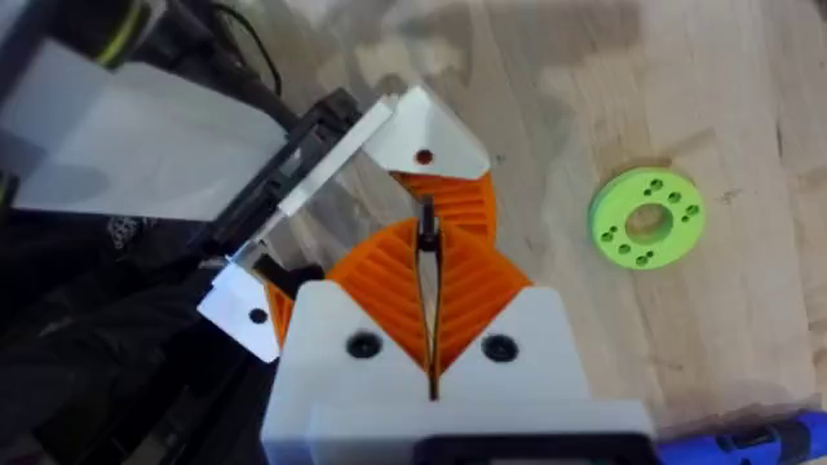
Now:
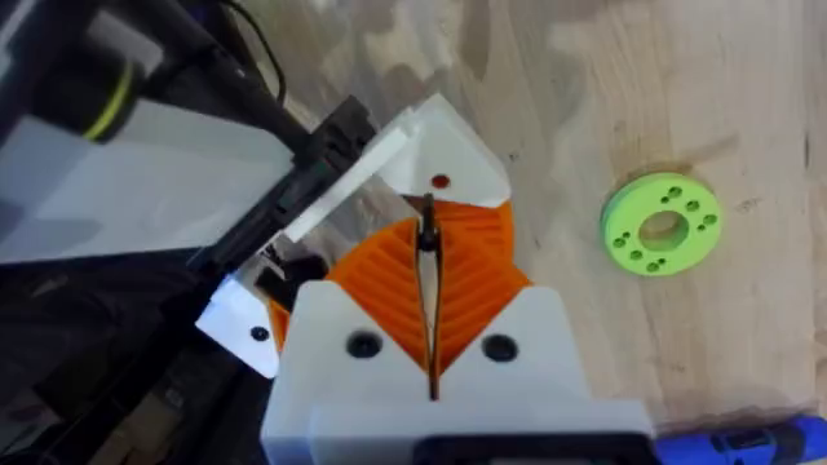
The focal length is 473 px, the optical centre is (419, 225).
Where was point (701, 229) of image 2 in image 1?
[685, 220]
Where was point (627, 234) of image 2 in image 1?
[614, 228]
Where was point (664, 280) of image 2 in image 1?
[654, 274]
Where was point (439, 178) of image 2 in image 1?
[423, 154]
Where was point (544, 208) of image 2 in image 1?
[533, 207]
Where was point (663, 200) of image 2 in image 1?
[646, 193]
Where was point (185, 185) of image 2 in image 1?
[189, 145]
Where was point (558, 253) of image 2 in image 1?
[550, 252]
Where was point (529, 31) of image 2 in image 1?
[508, 38]
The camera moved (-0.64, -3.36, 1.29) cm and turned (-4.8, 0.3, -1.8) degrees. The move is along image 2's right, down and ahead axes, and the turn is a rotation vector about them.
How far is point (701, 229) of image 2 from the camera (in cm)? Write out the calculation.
Same point in image 1: (685, 220)
Lens distortion: small
With the camera's turn undone = (685, 220) rotated by (4.8, -0.3, 1.8) degrees = (683, 189)
Parallax in y = 189 - 229 = -40 px
Pixels from centre = 189 - 225 = -36 px
Depth = (focal length × move down - pixels from centre × move ahead) / parallax = (473 × (-3.36) - (-36) × 1.29) / (-40) = (-1589.28 - (-46.44)) / (-40) = -1542.84 / (-40) = 38.6 cm
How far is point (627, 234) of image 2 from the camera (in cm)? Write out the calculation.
Same point in image 1: (614, 228)
Lens distortion: small
With the camera's turn undone = (614, 228) rotated by (4.8, -0.3, 1.8) degrees = (612, 194)
Parallax in y = 194 - 234 = -40 px
Pixels from centre = 194 - 225 = -31 px
Depth = (focal length × move down - pixels from centre × move ahead) / parallax = (473 × (-3.36) - (-31) × 1.29) / (-40) = (-1589.28 - (-39.99)) / (-40) = -1549.29 / (-40) = 38.7 cm
